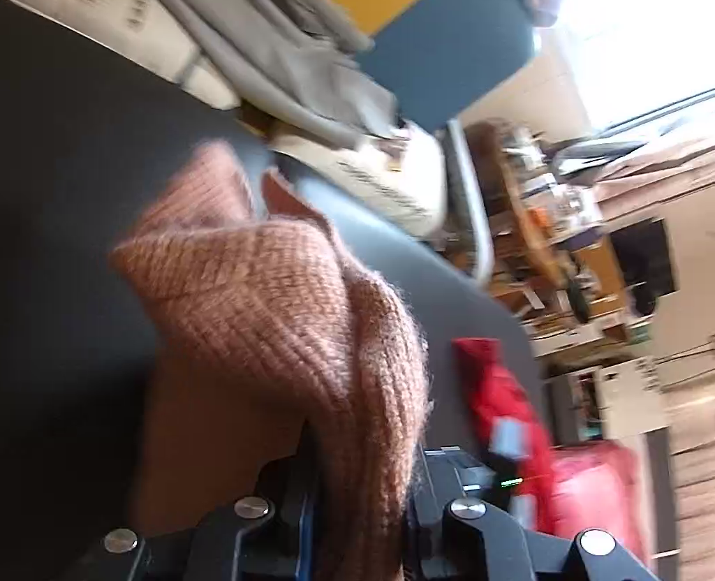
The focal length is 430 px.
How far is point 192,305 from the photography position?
0.103m

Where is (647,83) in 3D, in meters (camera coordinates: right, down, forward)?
(1.214, -0.887, 1.355)

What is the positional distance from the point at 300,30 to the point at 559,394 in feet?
9.214

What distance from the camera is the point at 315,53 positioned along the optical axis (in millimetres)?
741

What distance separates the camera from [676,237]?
223.1 centimetres

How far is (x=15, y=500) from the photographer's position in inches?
6.58

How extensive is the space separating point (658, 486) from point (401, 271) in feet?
9.674

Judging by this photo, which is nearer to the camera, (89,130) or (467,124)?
(89,130)

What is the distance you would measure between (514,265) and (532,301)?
22.1 cm

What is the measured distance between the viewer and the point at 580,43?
3.900ft

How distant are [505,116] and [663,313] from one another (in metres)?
2.204

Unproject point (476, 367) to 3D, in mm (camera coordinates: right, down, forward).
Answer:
(190, 122, 661)

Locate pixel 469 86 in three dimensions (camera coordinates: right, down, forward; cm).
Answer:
(29.6, -54.3, 102.8)

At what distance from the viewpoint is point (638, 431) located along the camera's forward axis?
2.452 metres

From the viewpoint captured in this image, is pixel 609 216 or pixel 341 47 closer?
pixel 341 47

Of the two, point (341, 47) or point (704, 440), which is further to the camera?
point (704, 440)

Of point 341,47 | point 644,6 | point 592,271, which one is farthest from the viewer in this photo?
point 592,271

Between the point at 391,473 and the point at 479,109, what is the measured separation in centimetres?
158.5

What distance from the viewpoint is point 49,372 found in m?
0.216

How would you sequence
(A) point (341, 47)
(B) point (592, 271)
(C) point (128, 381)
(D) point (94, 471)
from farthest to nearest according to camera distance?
(B) point (592, 271) > (A) point (341, 47) > (C) point (128, 381) > (D) point (94, 471)

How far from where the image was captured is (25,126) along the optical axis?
23.7 cm

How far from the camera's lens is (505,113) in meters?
1.452

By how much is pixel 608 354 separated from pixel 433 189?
2.599 m
